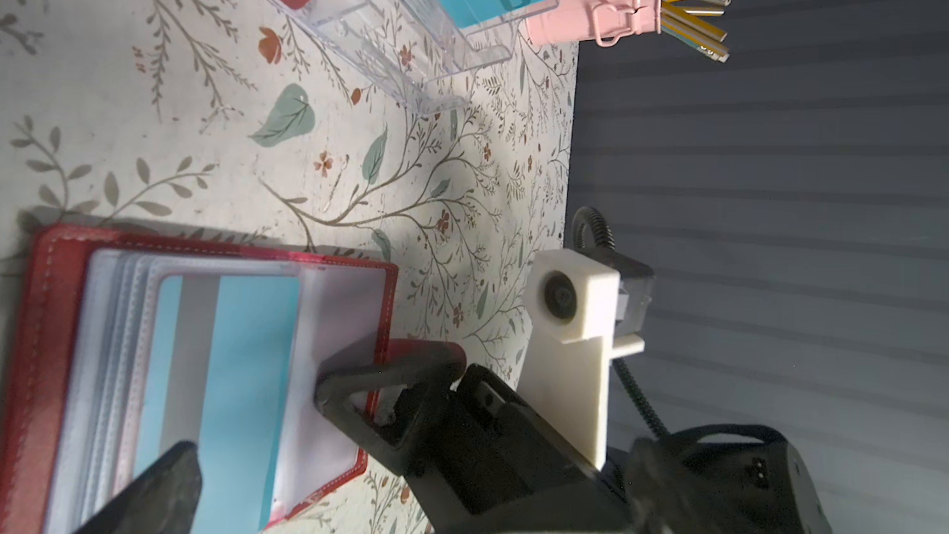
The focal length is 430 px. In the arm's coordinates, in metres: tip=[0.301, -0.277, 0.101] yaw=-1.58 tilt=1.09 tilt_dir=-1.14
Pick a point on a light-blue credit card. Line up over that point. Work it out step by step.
Light-blue credit card: at (235, 386)
Where the gripper would land: (197, 389)
Error right in the picture: about 0.014 m
Error up in the picture: about -0.005 m
Picture right, in the arm's axes = (cos(yaw), sin(yaw)) = (cos(-1.58), sin(-1.58)) = (-0.009, -1.000)
Picture up, in the arm's axes = (-sin(yaw), cos(yaw)) = (1.000, -0.009)
Move = error right * picture right + error up * picture up = 0.014 * (-0.009, -1.000) + (-0.005) * (1.000, -0.009) = (-0.005, -0.014) m
Goal = tip + move = (0.301, -0.277) + (-0.005, -0.014) = (0.296, -0.291) m
Length of the move = sqrt((-0.005)^2 + (-0.014)^2) = 0.015 m
Lined up before the move (within 0.02 m)? 0.015 < 0.02, so yes
